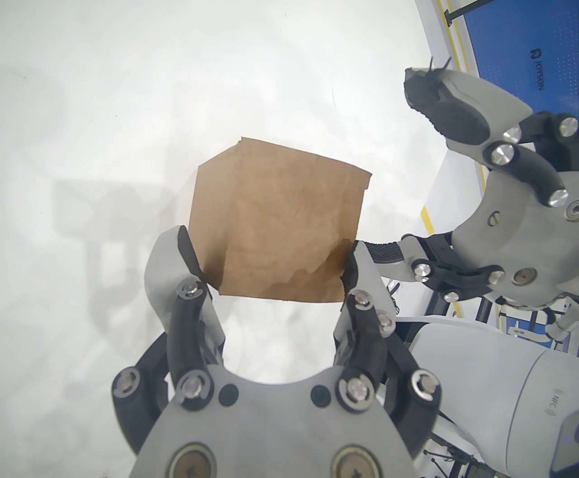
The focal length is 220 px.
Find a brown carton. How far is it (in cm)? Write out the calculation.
Location: (280, 204)
Opposite edges: (256, 297), (290, 148)
Span in pixels = √((290 − 256)² + (297 − 148)²) = 153 px
Physical span ≈ 7.7 cm
Distance from the camera = focal length × physical span ÷ span in pixels = 220 × 7.7 ÷ 153 = 11.1 cm
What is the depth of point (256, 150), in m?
0.102
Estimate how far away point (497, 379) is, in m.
0.314
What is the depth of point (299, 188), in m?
0.111
